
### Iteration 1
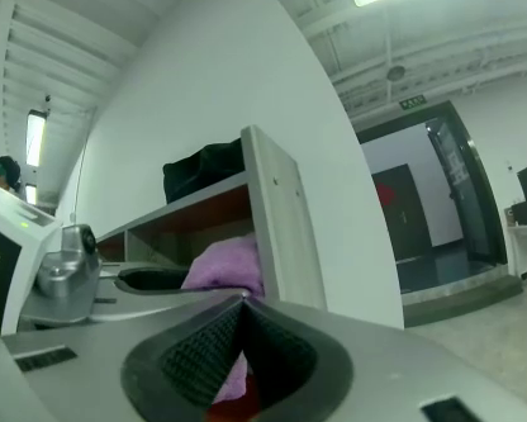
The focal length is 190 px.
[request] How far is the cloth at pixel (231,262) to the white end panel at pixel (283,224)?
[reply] around 6 cm
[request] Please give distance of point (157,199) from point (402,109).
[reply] around 321 cm
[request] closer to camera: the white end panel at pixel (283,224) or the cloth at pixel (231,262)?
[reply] the cloth
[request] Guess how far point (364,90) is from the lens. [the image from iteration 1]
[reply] around 200 cm
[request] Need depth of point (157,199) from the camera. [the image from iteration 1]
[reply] around 47 cm

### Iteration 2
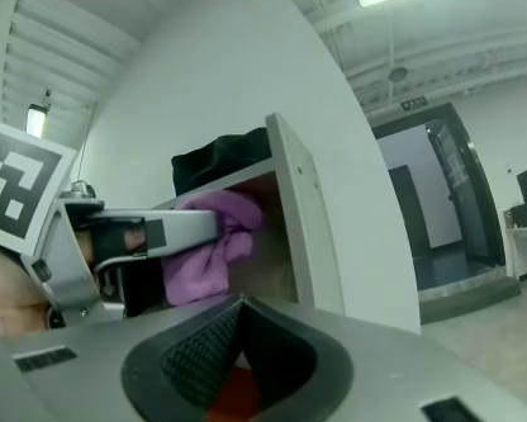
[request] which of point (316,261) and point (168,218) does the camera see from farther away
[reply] point (316,261)
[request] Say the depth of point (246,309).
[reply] around 10 cm
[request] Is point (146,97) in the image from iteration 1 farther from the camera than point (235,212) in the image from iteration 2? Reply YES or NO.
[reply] YES
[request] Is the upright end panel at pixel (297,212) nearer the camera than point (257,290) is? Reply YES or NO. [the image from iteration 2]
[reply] YES
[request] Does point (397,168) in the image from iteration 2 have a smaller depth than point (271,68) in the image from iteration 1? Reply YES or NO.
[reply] NO
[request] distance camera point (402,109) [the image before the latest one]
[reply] around 224 cm
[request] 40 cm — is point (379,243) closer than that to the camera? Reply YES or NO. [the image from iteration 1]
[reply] YES
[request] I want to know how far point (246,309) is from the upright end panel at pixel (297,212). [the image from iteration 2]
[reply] around 8 cm
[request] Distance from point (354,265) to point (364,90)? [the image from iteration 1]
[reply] around 261 cm
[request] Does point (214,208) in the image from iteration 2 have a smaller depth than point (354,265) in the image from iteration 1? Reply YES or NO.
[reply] YES
